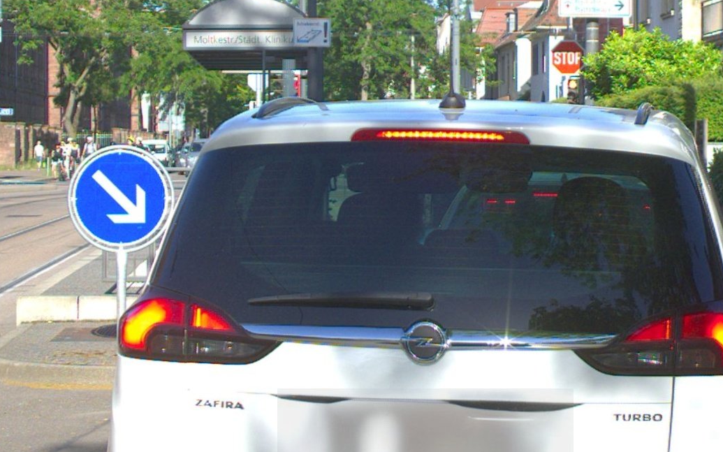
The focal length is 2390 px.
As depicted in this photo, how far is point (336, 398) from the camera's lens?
583 cm

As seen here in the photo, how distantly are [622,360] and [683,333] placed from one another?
6.5 inches

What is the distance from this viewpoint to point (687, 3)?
69.8m

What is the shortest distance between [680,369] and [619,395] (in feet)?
0.85

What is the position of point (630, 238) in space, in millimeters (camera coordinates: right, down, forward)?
(662, 31, 5884)

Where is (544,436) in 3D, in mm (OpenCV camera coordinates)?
(448, 514, 5874)

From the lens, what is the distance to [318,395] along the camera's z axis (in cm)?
589

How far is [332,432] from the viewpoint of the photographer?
5.70 meters

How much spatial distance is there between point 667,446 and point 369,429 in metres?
0.73

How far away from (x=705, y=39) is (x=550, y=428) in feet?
178

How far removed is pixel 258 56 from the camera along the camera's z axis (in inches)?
1398

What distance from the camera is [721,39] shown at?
66.6m

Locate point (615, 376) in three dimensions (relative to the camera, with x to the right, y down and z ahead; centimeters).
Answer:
(62, 36, 580)

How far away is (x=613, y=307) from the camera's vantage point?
19.1 ft

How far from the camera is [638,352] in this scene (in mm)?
5840

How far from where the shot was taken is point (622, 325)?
5851mm

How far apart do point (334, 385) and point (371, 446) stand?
174 millimetres
